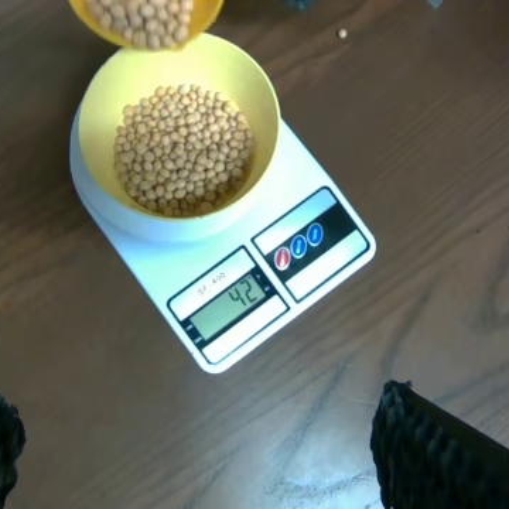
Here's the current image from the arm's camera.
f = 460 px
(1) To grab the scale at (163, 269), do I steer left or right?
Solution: left
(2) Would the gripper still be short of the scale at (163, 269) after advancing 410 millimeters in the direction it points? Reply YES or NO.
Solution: NO.
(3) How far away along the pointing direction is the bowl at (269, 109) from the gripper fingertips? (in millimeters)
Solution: 215
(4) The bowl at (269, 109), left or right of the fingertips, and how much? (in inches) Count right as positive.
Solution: +1.7
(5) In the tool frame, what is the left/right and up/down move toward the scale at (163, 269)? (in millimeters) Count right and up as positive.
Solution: [-23, -76]
